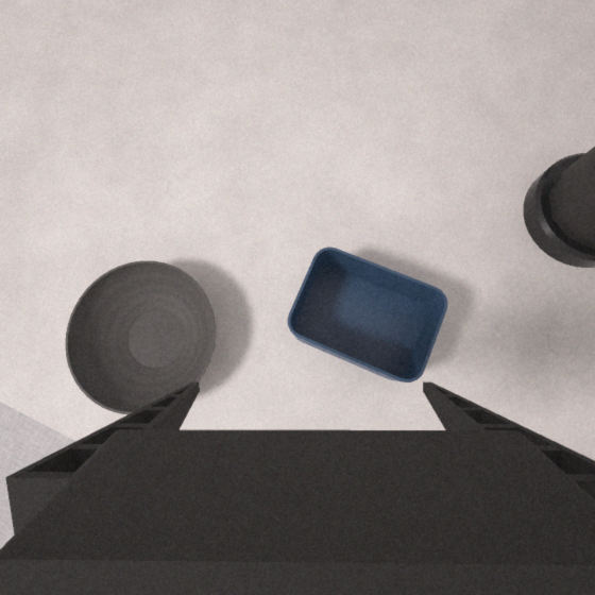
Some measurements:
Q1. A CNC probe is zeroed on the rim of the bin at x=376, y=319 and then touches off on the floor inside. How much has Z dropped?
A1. Roughly 4.5 centimetres.

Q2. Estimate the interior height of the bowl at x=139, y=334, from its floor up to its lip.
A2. Roughly 2.9 centimetres.

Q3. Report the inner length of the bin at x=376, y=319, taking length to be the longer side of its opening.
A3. Roughly 9.3 centimetres.

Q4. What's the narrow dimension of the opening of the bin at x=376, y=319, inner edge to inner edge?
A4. Roughly 6.4 centimetres.

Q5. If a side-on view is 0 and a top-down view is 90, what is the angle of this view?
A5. Roughly 79 degrees.

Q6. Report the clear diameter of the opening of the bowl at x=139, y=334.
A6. Roughly 11.0 centimetres.

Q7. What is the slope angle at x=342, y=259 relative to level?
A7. Roughly 90 degrees.

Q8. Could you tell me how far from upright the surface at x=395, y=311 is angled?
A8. Roughly 90 degrees.

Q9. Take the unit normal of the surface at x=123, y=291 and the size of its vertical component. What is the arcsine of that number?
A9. Roughly 51 degrees.

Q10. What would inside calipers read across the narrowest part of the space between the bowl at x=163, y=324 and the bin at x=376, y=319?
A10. Roughly 5.4 centimetres.

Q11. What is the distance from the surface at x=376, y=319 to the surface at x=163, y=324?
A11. Roughly 17.4 centimetres.

